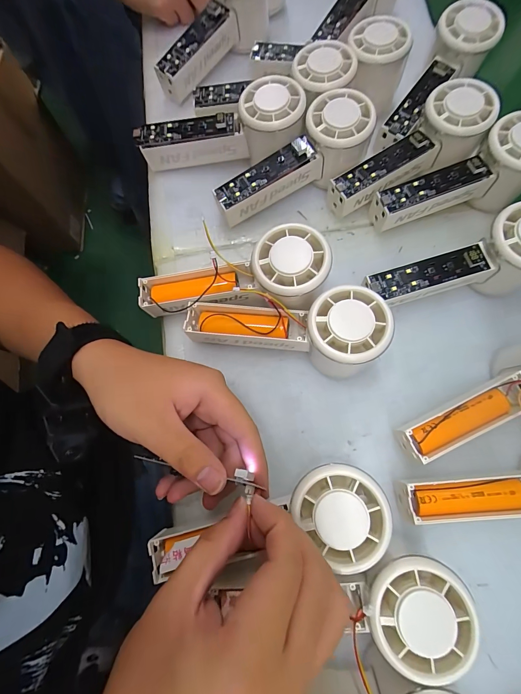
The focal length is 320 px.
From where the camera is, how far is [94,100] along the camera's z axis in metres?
0.521

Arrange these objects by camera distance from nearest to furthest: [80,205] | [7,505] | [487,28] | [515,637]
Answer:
[515,637] < [7,505] < [487,28] < [80,205]

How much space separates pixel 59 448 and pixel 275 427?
157mm

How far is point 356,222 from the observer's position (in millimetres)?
307

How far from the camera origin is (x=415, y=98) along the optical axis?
30.3 cm

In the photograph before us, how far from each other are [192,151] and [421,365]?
0.283 m

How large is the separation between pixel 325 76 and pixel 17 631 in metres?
0.500

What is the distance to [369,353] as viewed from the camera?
0.210 meters

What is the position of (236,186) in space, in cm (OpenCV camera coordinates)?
(-2.1, -14.0, 27.7)

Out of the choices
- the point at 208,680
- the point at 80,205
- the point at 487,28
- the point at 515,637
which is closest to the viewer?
the point at 208,680

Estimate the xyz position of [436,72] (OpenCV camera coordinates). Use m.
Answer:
(0.168, -0.262, 0.302)

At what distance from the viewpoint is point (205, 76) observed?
0.349 m

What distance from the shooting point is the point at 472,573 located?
227mm

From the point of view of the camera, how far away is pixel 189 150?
0.293 m

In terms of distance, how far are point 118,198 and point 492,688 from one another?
1290 mm

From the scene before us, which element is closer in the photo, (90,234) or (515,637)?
(515,637)

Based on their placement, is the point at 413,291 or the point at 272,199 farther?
the point at 272,199

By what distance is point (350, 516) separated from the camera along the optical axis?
0.597 ft

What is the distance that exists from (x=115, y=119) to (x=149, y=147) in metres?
0.374

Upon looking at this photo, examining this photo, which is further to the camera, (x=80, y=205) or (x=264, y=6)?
(x=80, y=205)

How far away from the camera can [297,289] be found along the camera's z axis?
0.737ft

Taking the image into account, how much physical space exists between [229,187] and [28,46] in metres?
0.440

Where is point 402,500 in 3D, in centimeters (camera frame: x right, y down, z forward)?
(10.3, 11.2, 23.0)
